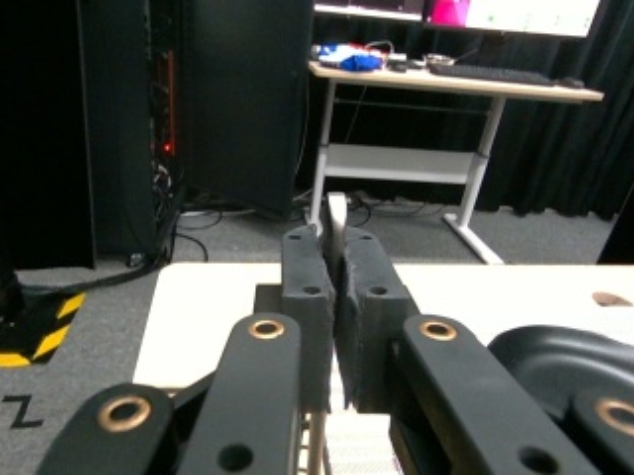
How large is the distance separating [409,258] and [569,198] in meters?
1.207

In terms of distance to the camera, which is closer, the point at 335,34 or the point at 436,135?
the point at 335,34

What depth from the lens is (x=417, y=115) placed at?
201.0 centimetres

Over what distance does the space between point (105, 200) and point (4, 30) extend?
543 millimetres

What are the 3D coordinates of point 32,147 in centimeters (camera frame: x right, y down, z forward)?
(-75.0, -23.8, 107.5)

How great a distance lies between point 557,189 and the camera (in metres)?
2.441

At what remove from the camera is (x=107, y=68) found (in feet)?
3.801

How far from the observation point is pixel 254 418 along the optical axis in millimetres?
52

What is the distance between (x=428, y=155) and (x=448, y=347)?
78.42 inches

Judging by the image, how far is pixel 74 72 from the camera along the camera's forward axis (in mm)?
1025

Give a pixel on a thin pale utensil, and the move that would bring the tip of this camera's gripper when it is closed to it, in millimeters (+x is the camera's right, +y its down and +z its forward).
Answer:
(337,222), offset (4, -11, -14)

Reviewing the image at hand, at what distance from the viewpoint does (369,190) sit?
2318mm

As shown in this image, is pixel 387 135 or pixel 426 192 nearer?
pixel 387 135

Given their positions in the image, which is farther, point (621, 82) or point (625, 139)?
point (625, 139)

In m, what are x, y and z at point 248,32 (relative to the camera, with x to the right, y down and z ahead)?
(-0.247, -0.735, 1.526)

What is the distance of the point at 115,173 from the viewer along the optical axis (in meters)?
1.308

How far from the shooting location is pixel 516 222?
91.82 inches

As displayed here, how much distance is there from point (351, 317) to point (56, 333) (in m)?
1.334
